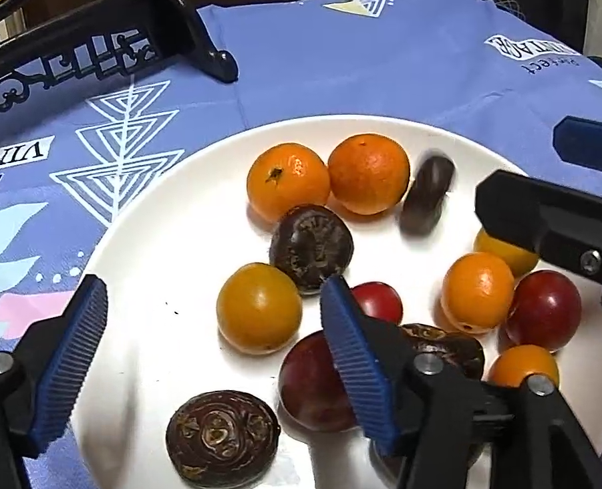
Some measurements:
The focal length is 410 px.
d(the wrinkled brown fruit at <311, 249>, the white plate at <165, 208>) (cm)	8
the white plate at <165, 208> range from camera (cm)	21
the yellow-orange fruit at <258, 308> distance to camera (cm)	16
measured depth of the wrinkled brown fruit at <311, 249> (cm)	18
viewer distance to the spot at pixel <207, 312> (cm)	19
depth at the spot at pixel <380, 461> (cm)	15
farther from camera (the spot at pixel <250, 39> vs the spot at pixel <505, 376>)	spot at pixel <250, 39>
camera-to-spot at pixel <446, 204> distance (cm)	23
